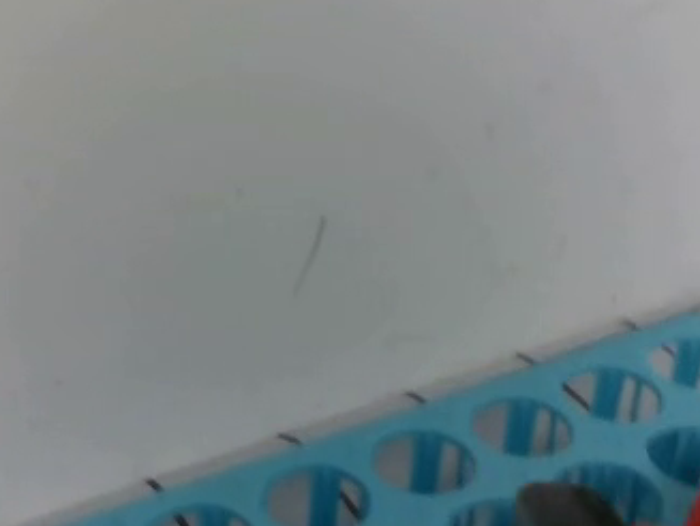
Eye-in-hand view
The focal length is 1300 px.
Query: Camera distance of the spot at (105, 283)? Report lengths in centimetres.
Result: 35.2
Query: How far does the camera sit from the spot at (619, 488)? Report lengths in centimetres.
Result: 34.4
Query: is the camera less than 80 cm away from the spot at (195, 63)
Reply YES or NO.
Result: YES
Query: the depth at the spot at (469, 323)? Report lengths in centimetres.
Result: 45.0
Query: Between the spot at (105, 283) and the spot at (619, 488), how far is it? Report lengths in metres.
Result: 0.146
